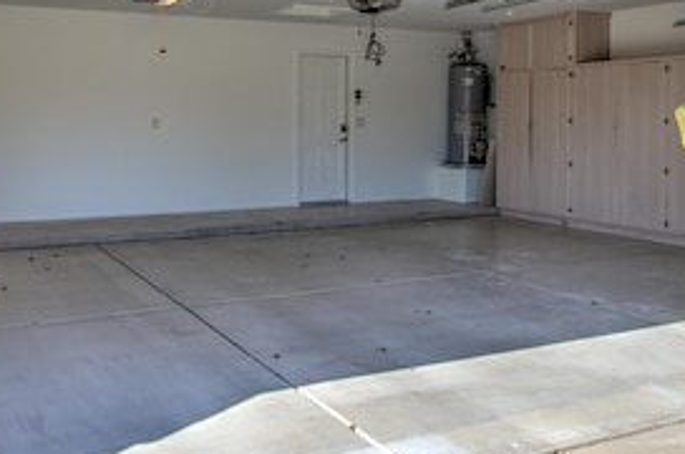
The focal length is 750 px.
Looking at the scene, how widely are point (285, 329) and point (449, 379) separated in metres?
1.26

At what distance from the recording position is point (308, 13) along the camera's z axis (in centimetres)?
890

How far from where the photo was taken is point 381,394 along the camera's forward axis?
3.92m

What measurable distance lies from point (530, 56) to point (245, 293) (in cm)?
564

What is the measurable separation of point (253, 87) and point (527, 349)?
6.12 m

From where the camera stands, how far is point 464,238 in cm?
875

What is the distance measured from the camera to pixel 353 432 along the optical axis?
345 centimetres

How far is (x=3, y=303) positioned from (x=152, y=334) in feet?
4.49

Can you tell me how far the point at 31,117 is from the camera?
27.5 ft

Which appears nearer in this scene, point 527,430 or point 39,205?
point 527,430

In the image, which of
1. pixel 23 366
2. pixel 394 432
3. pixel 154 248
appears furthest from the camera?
pixel 154 248

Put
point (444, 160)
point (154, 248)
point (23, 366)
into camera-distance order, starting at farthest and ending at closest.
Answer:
point (444, 160) → point (154, 248) → point (23, 366)

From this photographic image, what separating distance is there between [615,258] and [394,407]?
4.64 meters

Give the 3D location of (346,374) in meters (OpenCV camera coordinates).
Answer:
(0.00, 0.76, 4.20)

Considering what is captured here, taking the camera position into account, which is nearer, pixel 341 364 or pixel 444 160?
pixel 341 364

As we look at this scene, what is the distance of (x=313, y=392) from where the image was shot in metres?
3.92

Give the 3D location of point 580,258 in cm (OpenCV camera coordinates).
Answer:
(223, 25, 769)

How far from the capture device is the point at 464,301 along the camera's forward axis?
590cm

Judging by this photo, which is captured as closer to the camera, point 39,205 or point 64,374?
point 64,374

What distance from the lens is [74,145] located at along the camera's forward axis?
871cm

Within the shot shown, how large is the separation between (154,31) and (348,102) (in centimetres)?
302

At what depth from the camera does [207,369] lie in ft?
13.8

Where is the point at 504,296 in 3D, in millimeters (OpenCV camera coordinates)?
(1199, 489, 6086)
